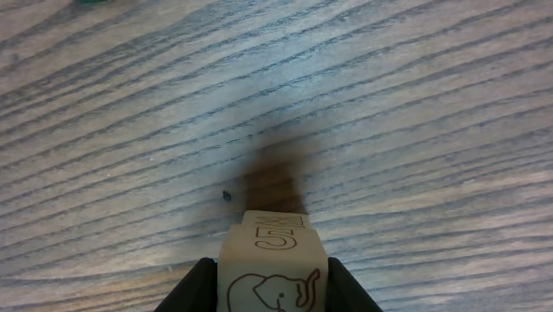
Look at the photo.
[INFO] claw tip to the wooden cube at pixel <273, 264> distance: 12mm
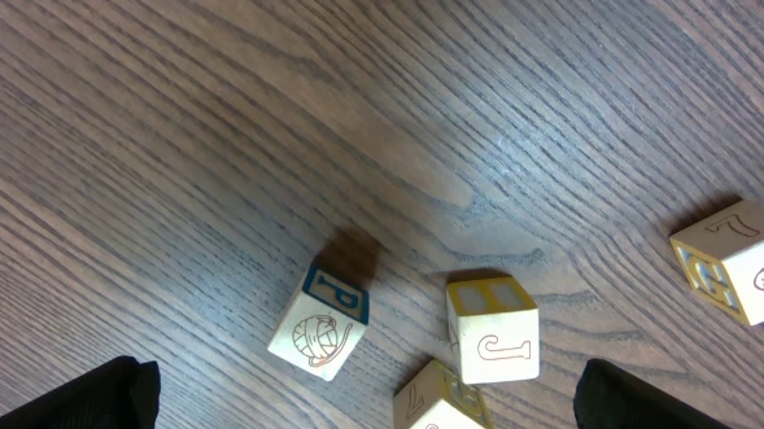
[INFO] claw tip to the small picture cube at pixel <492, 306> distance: 86mm
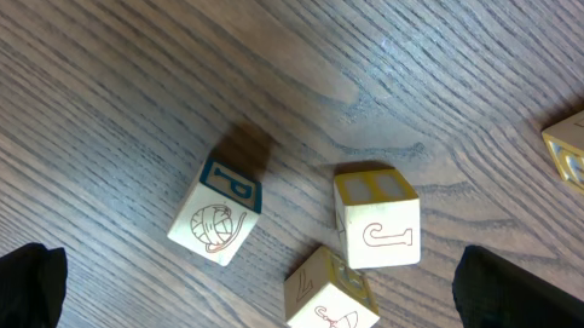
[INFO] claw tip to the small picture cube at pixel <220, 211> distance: 66mm
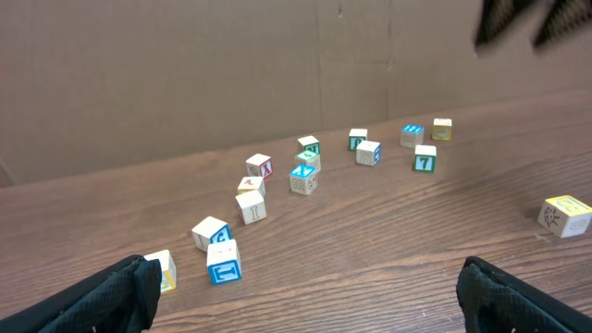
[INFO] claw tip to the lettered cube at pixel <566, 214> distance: 350mm
